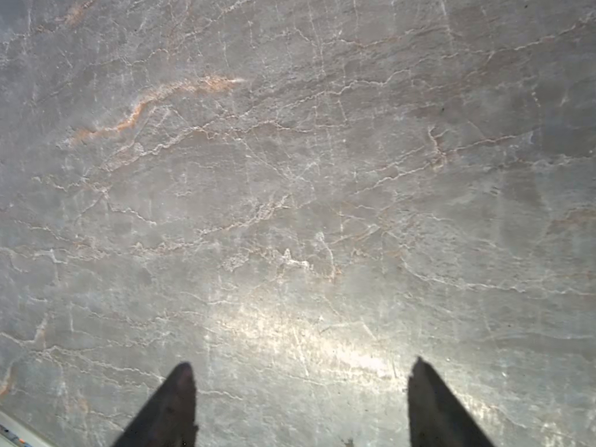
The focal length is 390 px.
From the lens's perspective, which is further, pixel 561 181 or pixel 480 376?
pixel 480 376

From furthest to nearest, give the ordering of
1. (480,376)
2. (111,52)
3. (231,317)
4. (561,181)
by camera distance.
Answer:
(111,52), (231,317), (480,376), (561,181)

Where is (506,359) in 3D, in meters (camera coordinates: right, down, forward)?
(0.106, 0.063, 0.209)

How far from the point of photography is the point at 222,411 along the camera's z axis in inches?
11.01

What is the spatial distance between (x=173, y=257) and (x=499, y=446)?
0.223 meters

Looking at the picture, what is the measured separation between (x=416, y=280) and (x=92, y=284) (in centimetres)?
25.3

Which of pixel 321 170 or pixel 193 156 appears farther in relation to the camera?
pixel 193 156

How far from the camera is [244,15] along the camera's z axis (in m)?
0.251

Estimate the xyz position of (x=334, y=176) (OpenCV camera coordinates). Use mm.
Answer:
(22, -28, 236)

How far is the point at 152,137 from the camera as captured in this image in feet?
0.946

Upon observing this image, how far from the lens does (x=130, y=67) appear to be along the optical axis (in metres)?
0.293

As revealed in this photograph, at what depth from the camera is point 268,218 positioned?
10.06 inches

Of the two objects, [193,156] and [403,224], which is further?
[193,156]

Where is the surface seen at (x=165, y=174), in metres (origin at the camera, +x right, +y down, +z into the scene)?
(-0.098, -0.035, 0.286)

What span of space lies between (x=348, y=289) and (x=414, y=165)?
7.8 centimetres

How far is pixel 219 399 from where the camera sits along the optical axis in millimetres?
280

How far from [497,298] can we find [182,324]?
20.4 cm

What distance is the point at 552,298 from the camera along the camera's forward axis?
0.198 m

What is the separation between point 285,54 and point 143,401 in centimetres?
25.6

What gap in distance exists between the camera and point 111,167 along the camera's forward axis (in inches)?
12.07

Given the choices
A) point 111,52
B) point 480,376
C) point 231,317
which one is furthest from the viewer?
point 111,52

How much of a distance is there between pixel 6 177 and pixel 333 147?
1.048 feet

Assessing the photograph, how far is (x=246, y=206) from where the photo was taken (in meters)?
0.262
